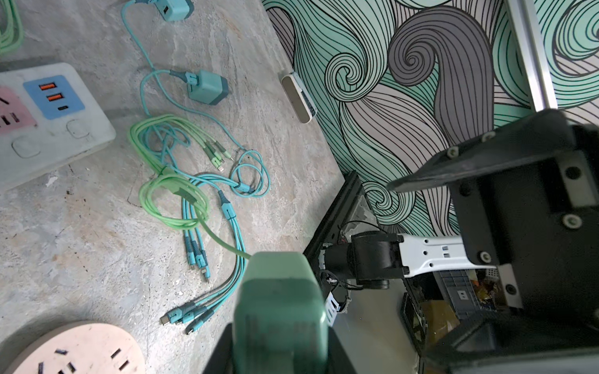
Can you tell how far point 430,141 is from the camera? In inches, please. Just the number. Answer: 26.4
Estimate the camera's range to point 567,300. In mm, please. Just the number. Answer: 144
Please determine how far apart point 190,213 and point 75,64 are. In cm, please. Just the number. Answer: 19.9
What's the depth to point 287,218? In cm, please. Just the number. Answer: 49.1
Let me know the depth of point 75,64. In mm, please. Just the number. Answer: 266
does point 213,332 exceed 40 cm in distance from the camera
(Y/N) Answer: N
